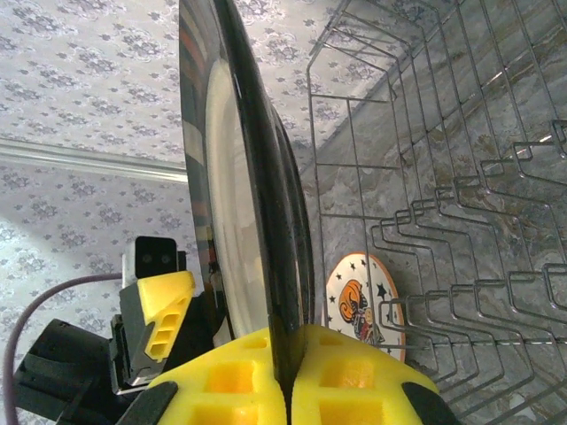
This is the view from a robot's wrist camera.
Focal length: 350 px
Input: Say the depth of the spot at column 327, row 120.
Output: The camera is 66.9 cm from the spot at column 327, row 120.
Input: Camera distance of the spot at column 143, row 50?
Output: Roughly 50.4 cm.
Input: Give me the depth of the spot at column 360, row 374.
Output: 7.0 cm from the camera.
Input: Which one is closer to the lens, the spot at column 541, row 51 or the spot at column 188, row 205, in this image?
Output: The spot at column 541, row 51, it seems.
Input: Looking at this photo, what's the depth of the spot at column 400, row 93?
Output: Roughly 49.3 cm from the viewpoint.
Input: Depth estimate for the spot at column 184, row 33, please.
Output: Its depth is about 17.5 cm.
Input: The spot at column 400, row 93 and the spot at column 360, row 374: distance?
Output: It comes to 49.3 cm.
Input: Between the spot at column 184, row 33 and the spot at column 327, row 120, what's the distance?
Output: Roughly 51.8 cm.
